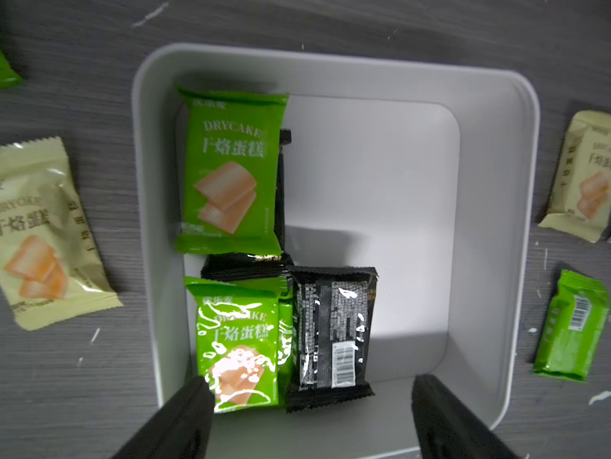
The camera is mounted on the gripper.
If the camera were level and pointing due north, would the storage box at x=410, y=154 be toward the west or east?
east
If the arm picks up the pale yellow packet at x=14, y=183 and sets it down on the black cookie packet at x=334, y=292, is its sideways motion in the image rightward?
yes
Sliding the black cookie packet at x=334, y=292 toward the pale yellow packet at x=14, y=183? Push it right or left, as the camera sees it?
left
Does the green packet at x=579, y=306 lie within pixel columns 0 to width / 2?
no
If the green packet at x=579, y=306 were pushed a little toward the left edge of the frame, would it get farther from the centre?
no
